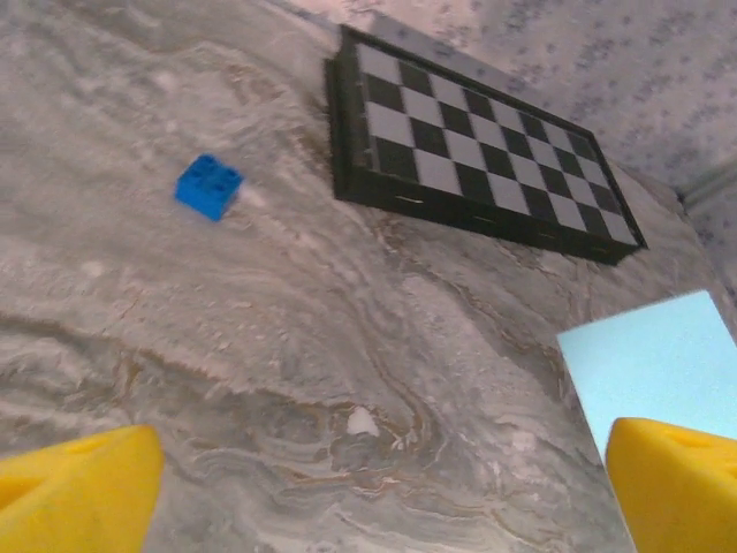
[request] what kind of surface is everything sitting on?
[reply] Grey-brown marble-patterned surface
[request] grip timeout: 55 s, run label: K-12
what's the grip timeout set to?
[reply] 55 s
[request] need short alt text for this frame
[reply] Toy brick, checkered board and pale blue sheet
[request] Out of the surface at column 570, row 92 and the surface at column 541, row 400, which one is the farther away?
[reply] surface at column 570, row 92
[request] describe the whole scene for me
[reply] A small blue toy brick sits on a swirly grey-brown surface, left of a black-framed box with a black and white checkered top. A pale blue flat square is at the right, partly hidden by a yellow gripper finger. Another yellow finger shows at the lower left, and a pale patterned covering is along the top.
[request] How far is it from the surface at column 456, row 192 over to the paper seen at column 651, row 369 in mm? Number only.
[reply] 192
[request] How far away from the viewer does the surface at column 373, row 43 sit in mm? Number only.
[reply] 433
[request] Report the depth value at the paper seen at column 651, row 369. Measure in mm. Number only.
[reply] 294
